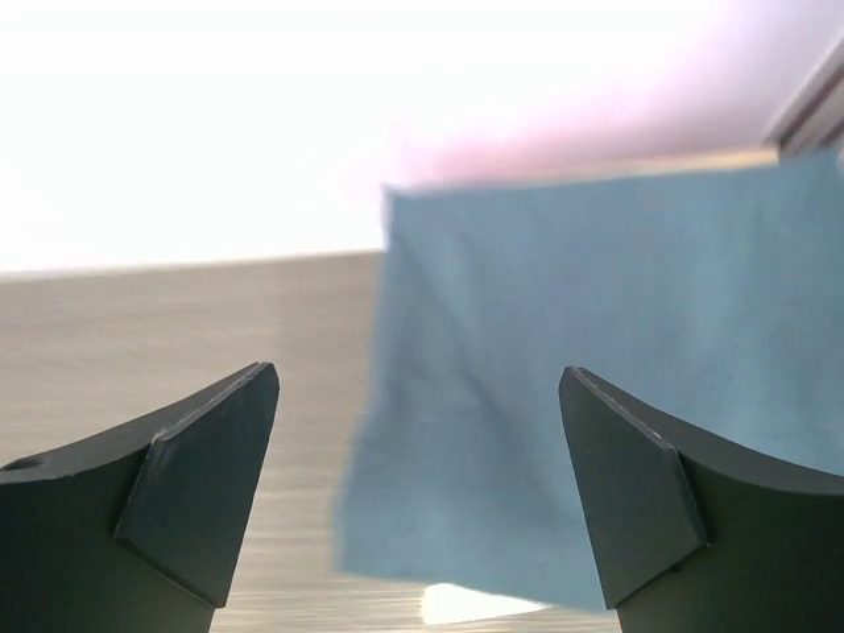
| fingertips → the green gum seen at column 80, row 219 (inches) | not in view |
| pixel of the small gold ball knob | no small gold ball knob visible |
